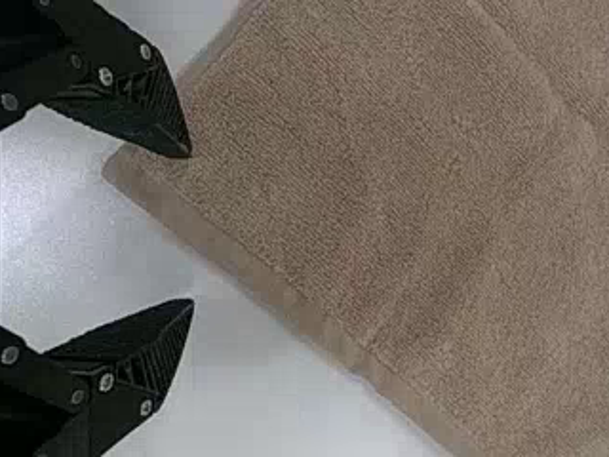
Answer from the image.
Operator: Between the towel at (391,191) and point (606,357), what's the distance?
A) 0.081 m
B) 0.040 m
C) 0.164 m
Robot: C)
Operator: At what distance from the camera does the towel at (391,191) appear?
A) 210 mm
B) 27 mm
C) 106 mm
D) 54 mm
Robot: A)
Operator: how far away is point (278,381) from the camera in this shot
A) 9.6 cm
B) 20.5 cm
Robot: B)
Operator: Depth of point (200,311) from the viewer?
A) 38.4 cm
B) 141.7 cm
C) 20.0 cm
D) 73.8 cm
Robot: C)
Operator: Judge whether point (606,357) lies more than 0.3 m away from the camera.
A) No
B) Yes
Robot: A)
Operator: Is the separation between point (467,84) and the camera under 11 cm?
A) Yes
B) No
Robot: B)
